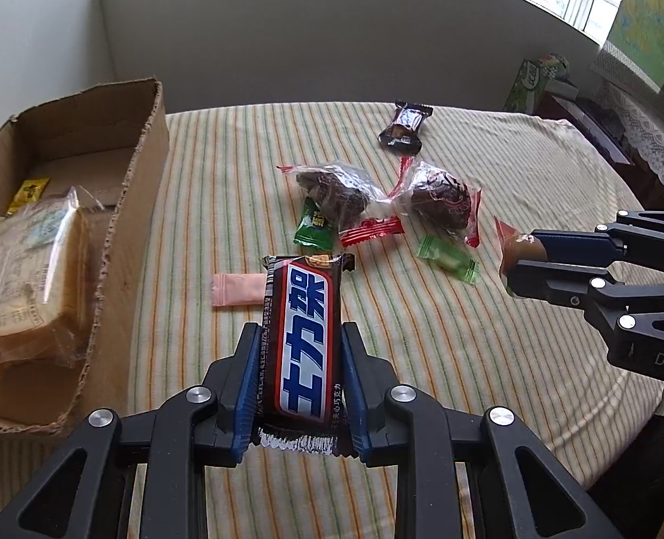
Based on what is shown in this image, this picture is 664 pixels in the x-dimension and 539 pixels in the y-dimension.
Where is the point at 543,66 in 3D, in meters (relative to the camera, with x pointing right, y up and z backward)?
(0.640, 0.567, -0.674)

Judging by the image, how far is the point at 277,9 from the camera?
51.6 cm

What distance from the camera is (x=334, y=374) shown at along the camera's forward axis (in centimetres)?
10.3

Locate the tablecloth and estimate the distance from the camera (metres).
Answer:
[494, 374], 0.177 metres

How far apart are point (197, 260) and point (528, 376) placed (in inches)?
8.88

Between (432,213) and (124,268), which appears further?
(432,213)

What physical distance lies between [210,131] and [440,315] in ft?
0.802

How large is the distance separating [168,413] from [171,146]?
0.255 metres

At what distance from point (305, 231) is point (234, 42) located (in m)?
0.596

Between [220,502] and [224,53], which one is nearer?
[220,502]

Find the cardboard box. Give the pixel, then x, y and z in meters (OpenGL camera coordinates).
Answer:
(130, 235), at (-0.106, 0.017, -0.150)

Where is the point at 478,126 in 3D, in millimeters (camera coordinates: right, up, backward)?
(183, 169, -346)

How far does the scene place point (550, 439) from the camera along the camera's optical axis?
15.4 centimetres

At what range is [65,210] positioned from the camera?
15.2 centimetres

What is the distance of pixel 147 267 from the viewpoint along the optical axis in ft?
0.602

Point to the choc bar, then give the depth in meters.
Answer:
[304, 347], 0.105 meters

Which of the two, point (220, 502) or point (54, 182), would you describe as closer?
point (220, 502)

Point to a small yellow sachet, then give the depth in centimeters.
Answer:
(30, 192), 17.9 centimeters

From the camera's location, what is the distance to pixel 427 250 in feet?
0.736

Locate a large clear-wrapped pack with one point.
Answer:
(26, 277)

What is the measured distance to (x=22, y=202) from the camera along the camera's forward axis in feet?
0.566

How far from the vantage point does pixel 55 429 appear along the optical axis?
0.074 meters
